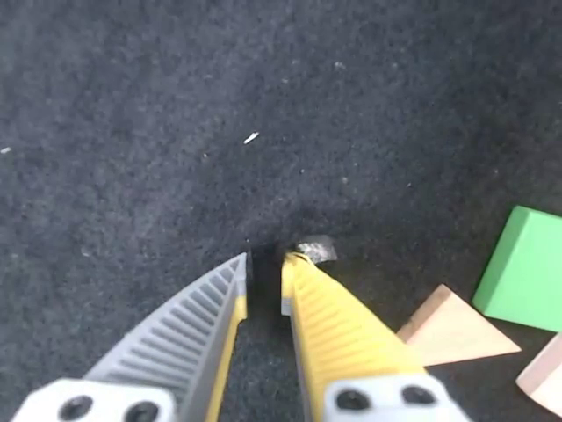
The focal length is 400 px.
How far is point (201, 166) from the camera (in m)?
0.116
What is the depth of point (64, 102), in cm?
11.0
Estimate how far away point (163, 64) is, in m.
0.109
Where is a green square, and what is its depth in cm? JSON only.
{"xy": [520, 289], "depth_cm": 12.4}
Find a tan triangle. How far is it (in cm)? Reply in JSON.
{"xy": [445, 331], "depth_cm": 12.8}
